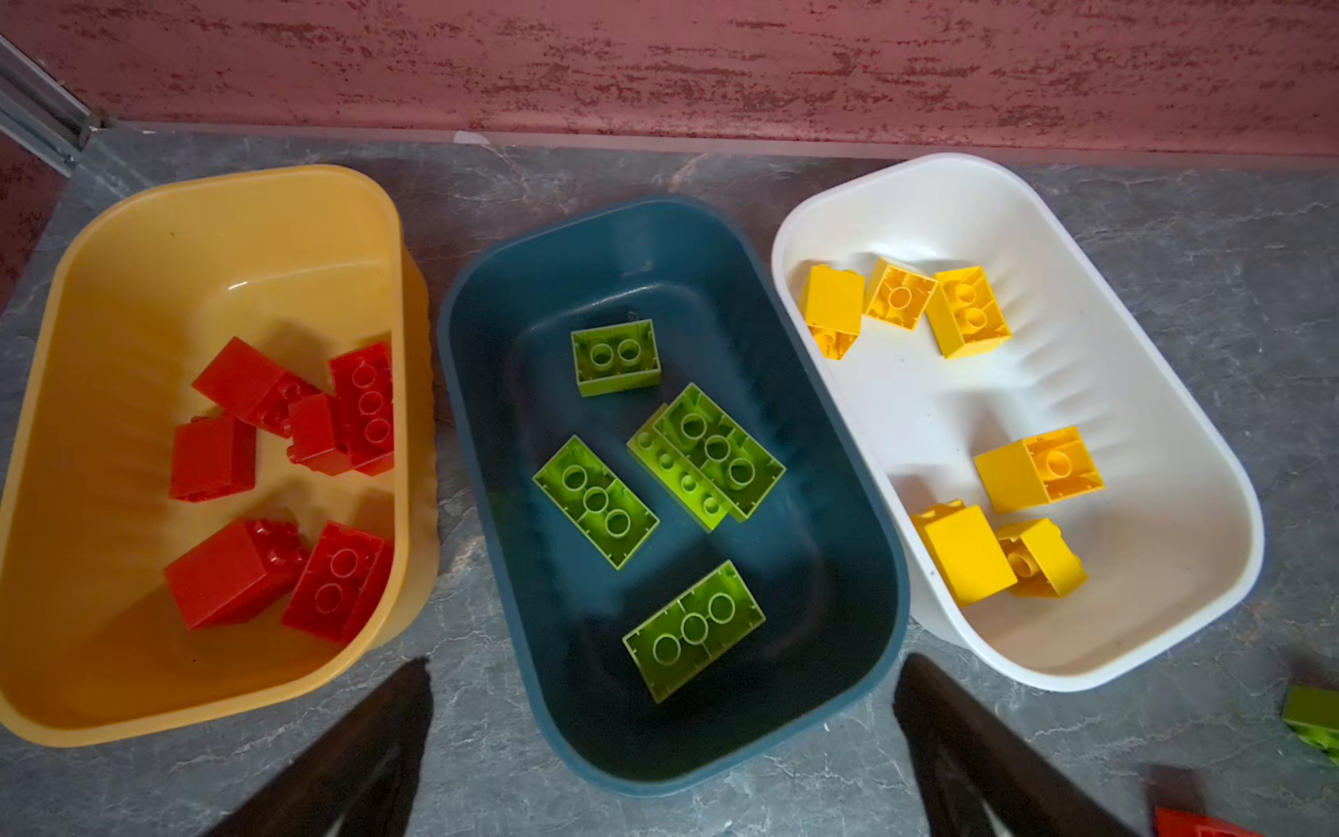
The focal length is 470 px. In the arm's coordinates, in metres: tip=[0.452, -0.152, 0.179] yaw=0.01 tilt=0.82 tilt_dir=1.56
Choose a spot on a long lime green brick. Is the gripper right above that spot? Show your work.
Long lime green brick: at (681, 640)
Spot straight below the gripper: (653, 639)
Gap right in the picture: about 0.013 m
Gap up in the picture: about -0.001 m
Picture right, in the arm's axes = (cos(yaw), sin(yaw)) = (cos(0.01), sin(0.01)) = (1.000, 0.010)
Picture up, in the arm's axes = (-sin(yaw), cos(yaw)) = (-0.010, 1.000)
Move = gap right * picture right + gap up * picture up = 0.013 * (1.000, 0.010) + (-0.001) * (-0.010, 1.000) = (0.013, -0.001) m
Target = tip + move = (0.452, -0.152) + (0.013, -0.001) = (0.465, -0.153) m
Distance to move = sqrt(0.013^2 + (-0.001)^2) = 0.013 m
Lined up (within 0.02 m)? 0.013 < 0.02, so yes
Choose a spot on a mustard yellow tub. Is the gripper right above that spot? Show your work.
Mustard yellow tub: at (267, 257)
Spot straight below the gripper: (653, 639)
Gap right in the picture: about -0.239 m
Gap up in the picture: about 0.202 m
Picture right, in the arm's axes = (cos(yaw), sin(yaw)) = (cos(0.01), sin(0.01)) = (1.000, 0.010)
Picture up, in the arm's axes = (-sin(yaw), cos(yaw)) = (-0.010, 1.000)
Move = gap right * picture right + gap up * picture up = -0.239 * (1.000, 0.010) + 0.202 * (-0.010, 1.000) = (-0.241, 0.200) m
Target = tip + move = (0.452, -0.152) + (-0.241, 0.200) = (0.211, 0.048) m
Distance to move = sqrt((-0.241)^2 + 0.200^2) = 0.313 m
Lined up (within 0.02 m)? 0.313 >= 0.02, so no
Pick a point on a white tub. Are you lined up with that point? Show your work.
White tub: at (1164, 536)
Spot straight below the gripper: (653, 639)
Gap right in the picture: about 0.259 m
Gap up in the picture: about 0.043 m
Picture right, in the arm's axes = (cos(yaw), sin(yaw)) = (cos(0.01), sin(0.01)) = (1.000, 0.010)
Picture up, in the arm's axes = (-sin(yaw), cos(yaw)) = (-0.010, 1.000)
Move = gap right * picture right + gap up * picture up = 0.259 * (1.000, 0.010) + 0.043 * (-0.010, 1.000) = (0.259, 0.046) m
Target = tip + move = (0.452, -0.152) + (0.259, 0.046) = (0.711, -0.106) m
Distance to move = sqrt(0.259^2 + 0.046^2) = 0.263 m
Lined up (within 0.02 m)? 0.263 >= 0.02, so no
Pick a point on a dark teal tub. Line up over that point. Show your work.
Dark teal tub: at (657, 259)
Spot straight below the gripper: (653, 639)
Gap right in the picture: about 0.001 m
Gap up in the picture: about 0.198 m
Picture right, in the arm's axes = (cos(yaw), sin(yaw)) = (cos(0.01), sin(0.01)) = (1.000, 0.010)
Picture up, in the arm's axes = (-sin(yaw), cos(yaw)) = (-0.010, 1.000)
Move = gap right * picture right + gap up * picture up = 0.001 * (1.000, 0.010) + 0.198 * (-0.010, 1.000) = (-0.001, 0.198) m
Target = tip + move = (0.452, -0.152) + (-0.001, 0.198) = (0.451, 0.046) m
Distance to move = sqrt((-0.001)^2 + 0.198^2) = 0.198 m
Lined up before the move (within 0.02 m)? 0.198 >= 0.02, so no
